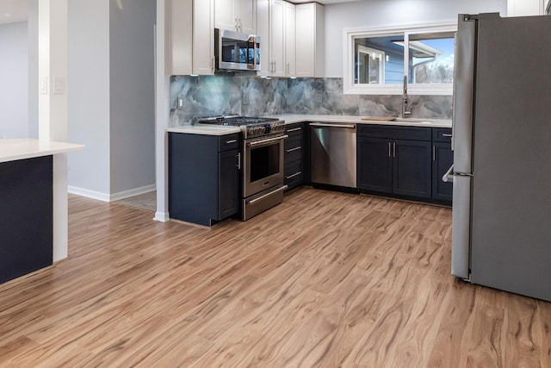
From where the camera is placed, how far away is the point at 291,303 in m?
2.72

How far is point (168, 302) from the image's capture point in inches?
107

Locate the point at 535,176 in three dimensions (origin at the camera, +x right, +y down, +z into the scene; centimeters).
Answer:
(158, -5, 271)

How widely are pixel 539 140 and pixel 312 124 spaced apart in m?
3.33

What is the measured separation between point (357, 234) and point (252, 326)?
1.89 m

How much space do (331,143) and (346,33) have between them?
1576mm

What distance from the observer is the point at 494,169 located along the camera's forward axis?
2838 mm

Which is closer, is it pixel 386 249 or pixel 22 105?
pixel 386 249

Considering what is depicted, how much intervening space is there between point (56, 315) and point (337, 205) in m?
3.30

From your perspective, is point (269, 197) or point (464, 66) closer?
point (464, 66)

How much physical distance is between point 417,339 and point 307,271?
1.07m

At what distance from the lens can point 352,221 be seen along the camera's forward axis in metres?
4.50

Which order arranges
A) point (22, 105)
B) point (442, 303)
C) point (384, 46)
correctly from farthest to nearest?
point (22, 105) > point (384, 46) > point (442, 303)

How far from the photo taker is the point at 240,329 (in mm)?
2410

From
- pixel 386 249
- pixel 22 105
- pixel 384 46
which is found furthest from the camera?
pixel 22 105

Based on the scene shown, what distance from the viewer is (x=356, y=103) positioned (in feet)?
19.9

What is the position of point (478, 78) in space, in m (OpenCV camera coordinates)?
(1.28, -0.67, 2.82)

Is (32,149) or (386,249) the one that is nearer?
(32,149)

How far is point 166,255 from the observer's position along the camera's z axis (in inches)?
138

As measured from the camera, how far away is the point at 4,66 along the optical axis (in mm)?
9352

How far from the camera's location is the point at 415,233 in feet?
13.5

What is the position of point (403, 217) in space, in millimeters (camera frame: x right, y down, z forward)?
(1339, 352, 4660)

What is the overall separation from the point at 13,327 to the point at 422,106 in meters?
4.90
